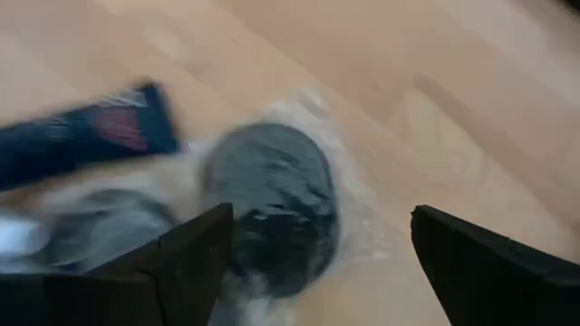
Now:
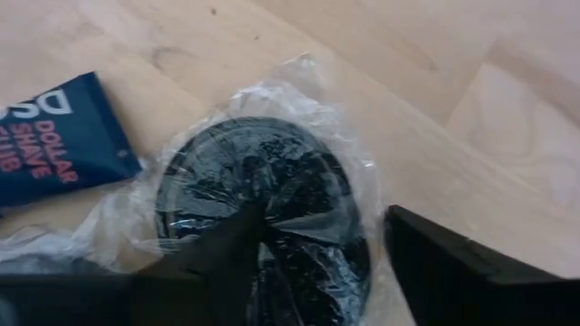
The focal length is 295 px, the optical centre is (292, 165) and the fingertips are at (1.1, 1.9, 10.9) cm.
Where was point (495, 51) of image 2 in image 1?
[418, 81]
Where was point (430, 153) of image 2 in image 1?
[376, 144]
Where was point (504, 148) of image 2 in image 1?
[422, 143]
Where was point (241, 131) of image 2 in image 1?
[266, 132]
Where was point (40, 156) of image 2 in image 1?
[125, 132]
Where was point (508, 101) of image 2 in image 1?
[425, 114]
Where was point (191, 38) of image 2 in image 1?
[220, 60]
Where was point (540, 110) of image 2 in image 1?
[445, 121]
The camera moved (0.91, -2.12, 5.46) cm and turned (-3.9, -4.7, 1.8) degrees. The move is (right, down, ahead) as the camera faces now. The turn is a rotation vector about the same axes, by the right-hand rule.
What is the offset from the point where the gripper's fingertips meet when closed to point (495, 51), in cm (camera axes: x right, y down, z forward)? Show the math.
Same point in image 1: (418, 81)
Lens distortion: small
Without the rotation = (418, 81) rotated by (3.9, 4.7, -1.8) degrees = (448, 50)
Parallax in x = 448 - 495 = -47 px
Pixels from centre = 448 - 292 = 156 px
Depth = (focal length · move right - pixels from centre · move ahead) / parallax = (295 · 0.91 - 156 · 5.46) / (-47) = (268.45 - 851.76) / (-47) = -583.31 / (-47) = 12.4 cm
Right of the camera ≈ 8.7 cm
Down from the camera ≈ -4.9 cm
From the fingertips = (right, down, depth) - fingertips = (8.7, -4.9, 12.4) - (1.1, 1.9, 10.9) = (7.6, -6.8, 1.5) cm
Would closing now pinch that exact spot? no
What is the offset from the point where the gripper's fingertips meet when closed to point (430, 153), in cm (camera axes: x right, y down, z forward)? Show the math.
Same point in image 1: (376, 144)
Lens distortion: small
Without the rotation = (376, 144) rotated by (3.9, 4.7, -1.8) degrees = (403, 120)
Parallax in y = 120 - 153 = -33 px
Pixels from centre = 120 - 165 = -45 px
Depth = (focal length · move down - pixels from centre · move ahead) / parallax = (295 · (-2.12) - (-45) · 5.46) / (-33) = (-625.4 - (-245.7)) / (-33) = -379.7 / (-33) = 11.5 cm
Right of the camera = (x - centre x) · depth / focal length = (430 - 292) · 11.5 / 295 = 5.4 cm
Down from the camera = (y - centre y) · depth / focal length = (153 - 165) · 11.5 / 295 = -0.5 cm
From the fingertips = (right, down, depth) - fingertips = (5.4, -0.5, 11.5) - (1.1, 1.9, 10.9) = (4.3, -2.4, 0.6) cm
Would closing now pinch that exact spot? no
